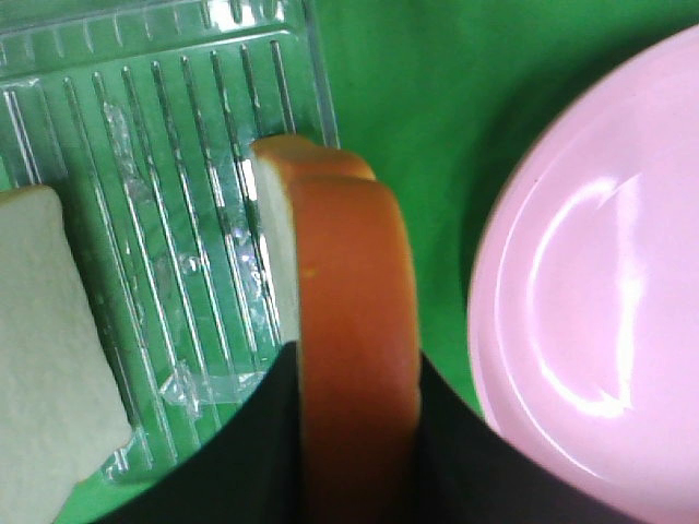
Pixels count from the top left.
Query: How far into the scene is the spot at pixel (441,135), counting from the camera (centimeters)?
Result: 20.3 centimeters
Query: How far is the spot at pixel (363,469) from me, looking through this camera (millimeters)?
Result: 79 millimeters
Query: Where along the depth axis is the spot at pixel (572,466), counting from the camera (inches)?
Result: 8.7 inches
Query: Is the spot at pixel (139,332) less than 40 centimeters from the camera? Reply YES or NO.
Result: YES
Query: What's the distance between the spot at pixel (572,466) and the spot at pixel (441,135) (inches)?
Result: 5.6 inches
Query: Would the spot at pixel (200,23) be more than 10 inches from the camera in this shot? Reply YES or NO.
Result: NO
